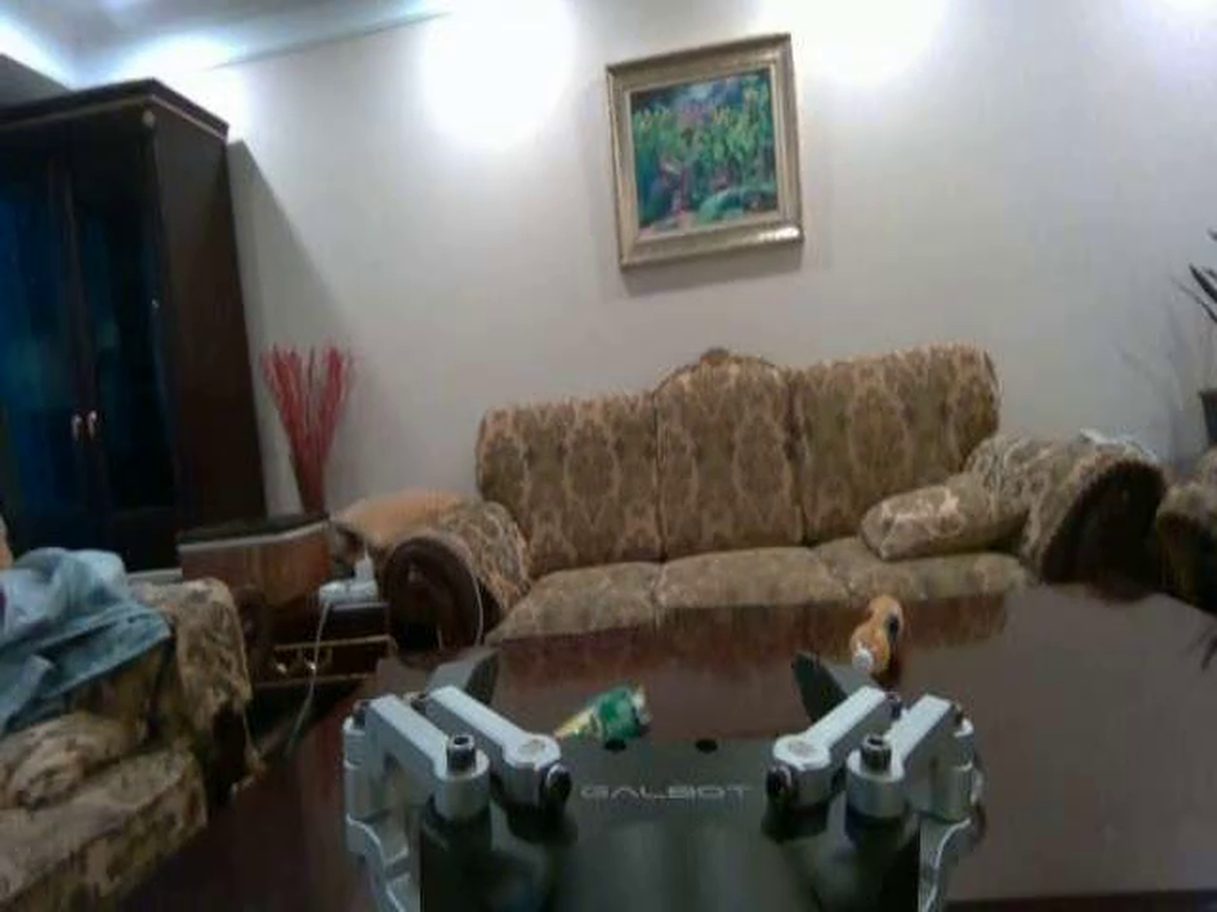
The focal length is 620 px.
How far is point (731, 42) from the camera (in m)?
2.59
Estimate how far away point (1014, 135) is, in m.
2.52
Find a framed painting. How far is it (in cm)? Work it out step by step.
Position in the image: (708, 114)
Edge pixels: (614, 157), (798, 143)
Span in the image = sqrt((798 - 614)^2 + (157 - 143)^2) = 185 px
True span ≈ 78.5 cm
Distance from the camera = focal length * true span / span in the image = 620 * 78.5 / 185 = 263.1 cm
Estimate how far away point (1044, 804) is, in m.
0.69
